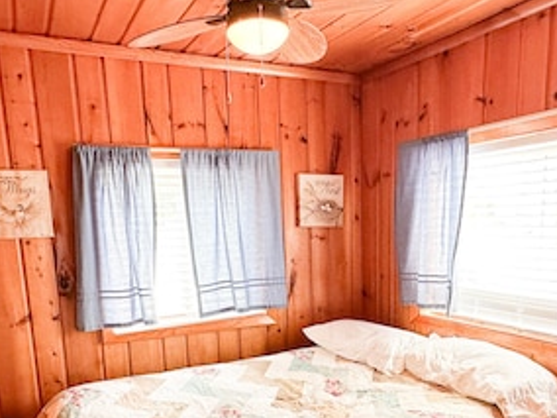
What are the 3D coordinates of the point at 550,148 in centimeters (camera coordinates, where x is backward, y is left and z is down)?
(-230, -118, -24)

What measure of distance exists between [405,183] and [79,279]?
72.4 inches

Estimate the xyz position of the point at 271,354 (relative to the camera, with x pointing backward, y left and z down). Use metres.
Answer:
(-3.08, 0.04, 0.93)

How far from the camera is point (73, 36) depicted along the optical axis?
8.66ft

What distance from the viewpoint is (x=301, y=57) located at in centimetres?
230

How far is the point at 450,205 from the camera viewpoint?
8.80 feet

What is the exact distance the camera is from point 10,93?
2573mm

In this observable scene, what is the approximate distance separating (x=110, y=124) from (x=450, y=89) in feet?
5.77

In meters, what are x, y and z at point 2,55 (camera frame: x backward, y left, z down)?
(-2.57, 1.29, -0.67)

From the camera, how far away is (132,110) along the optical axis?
281cm

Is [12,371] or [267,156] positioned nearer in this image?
[12,371]

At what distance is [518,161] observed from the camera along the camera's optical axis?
243 cm

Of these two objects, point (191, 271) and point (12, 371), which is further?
point (191, 271)

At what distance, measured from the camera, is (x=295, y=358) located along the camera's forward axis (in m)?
2.74

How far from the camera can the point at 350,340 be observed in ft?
9.17

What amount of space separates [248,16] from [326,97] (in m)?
1.71

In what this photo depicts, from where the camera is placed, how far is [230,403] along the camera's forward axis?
2.12m

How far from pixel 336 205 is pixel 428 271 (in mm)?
801

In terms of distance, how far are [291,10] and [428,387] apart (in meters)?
1.63

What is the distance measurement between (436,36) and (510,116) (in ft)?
2.08

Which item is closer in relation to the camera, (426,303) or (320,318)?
(426,303)
